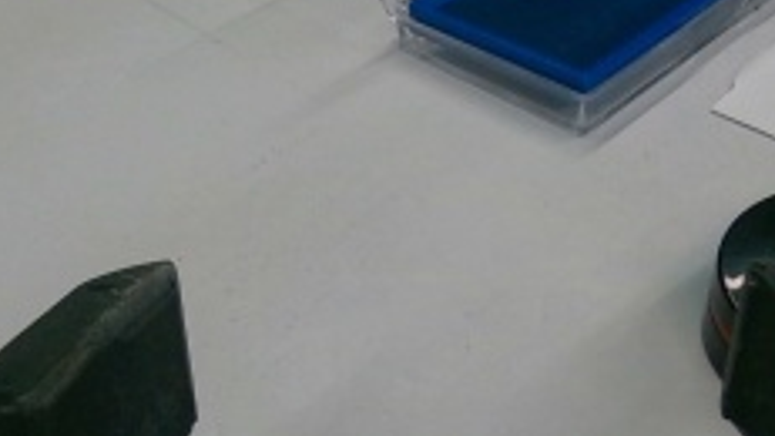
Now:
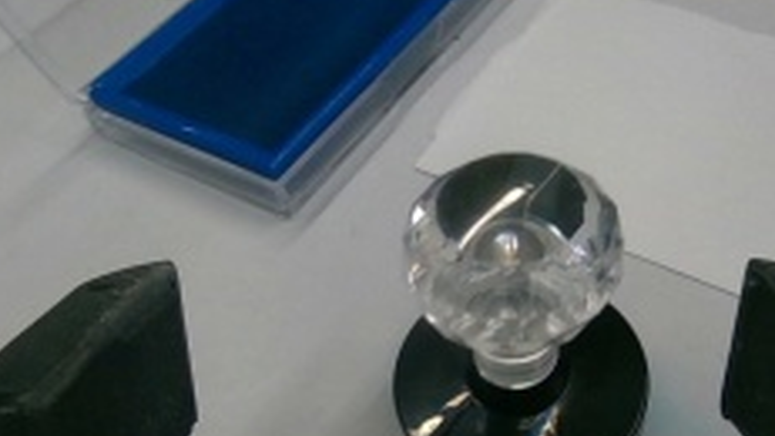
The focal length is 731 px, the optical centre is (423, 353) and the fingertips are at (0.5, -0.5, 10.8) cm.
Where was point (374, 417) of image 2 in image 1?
[664, 310]
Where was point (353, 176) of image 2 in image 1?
[648, 109]
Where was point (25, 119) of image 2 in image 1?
[335, 28]
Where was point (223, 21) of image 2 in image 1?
out of view
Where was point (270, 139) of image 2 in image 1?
[580, 60]
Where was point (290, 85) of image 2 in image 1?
[599, 20]
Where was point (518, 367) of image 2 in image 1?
out of view
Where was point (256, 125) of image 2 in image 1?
[567, 48]
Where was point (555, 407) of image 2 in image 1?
out of view
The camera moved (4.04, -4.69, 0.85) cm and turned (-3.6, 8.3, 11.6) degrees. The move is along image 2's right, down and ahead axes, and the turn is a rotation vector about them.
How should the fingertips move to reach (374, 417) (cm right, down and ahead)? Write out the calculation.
Same point in image 1: (664, 310)
Lens distortion: small
Corrected for the turn = (664, 310) rotated by (3.6, -8.3, -11.6) degrees = (536, 230)
Disparity in y = 230 − 417 = -187 px
Pixels from centre = 230 − 353 = -123 px
Depth = (focal length × move down − pixels from centre × move ahead) / disparity = (731 × (-4.69) − (-123) × 0.85) / (-187) = (-3428.39 − (-104.55)) / (-187) = -3323.84 / (-187) = 17.8 cm
Right of the camera = (x − centre x) × depth / focal length = (374 − 423) × 17.8 / 731 = -1.2 cm
Down from the camera = (y − centre y) × depth / focal length = (417 − 353) × 17.8 / 731 = 1.6 cm
Offset = (right, down, depth) − fingertips = (-1.2, 1.6, 17.8) − (0.5, -0.5, 10.8) = (-1.7, 2.1, 7.0) cm
Would the fingertips close on that exact spot? no
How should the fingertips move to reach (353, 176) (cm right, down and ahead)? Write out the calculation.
Same point in image 1: (648, 109)
Lens distortion: small
Corrected for the turn = (648, 109) rotated by (3.6, -8.3, -11.6) degrees = (484, 35)
Disparity in y = 35 − 176 = -141 px
Pixels from centre = 35 − 353 = -318 px
Depth = (focal length × move down − pixels from centre × move ahead) / disparity = (731 × (-4.69) − (-318) × 0.85) / (-141) = (-3428.39 − (-270.3)) / (-141) = -3158.09 / (-141) = 22.4 cm
Right of the camera = (x − centre x) × depth / focal length = (353 − 423) × 22.4 / 731 = -2.1 cm
Down from the camera = (y − centre y) × depth / focal length = (176 − 353) × 22.4 / 731 = -5.4 cm
Offset = (right, down, depth) − fingertips = (-2.1, -5.4, 22.4) − (0.5, -0.5, 10.8) = (-2.6, -4.9, 11.6) cm
Would the fingertips close on that exact spot? no
